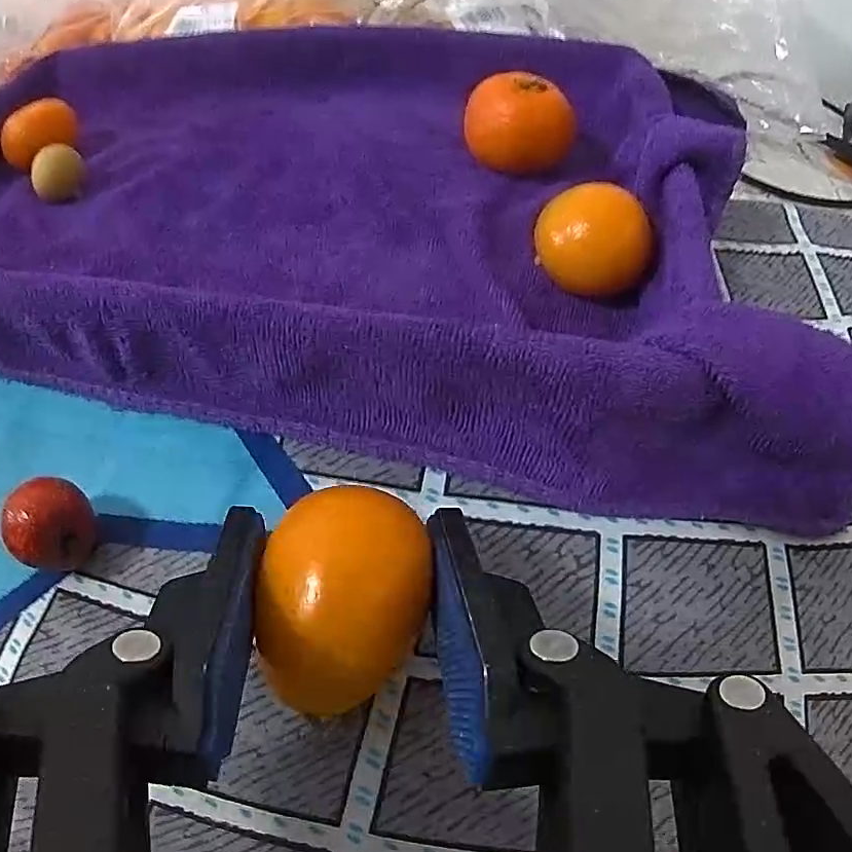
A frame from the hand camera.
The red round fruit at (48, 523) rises 19 millimeters from the work surface.
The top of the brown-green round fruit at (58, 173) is 27 millimeters above the work surface.
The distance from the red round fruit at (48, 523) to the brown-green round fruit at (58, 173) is 170 millimeters.
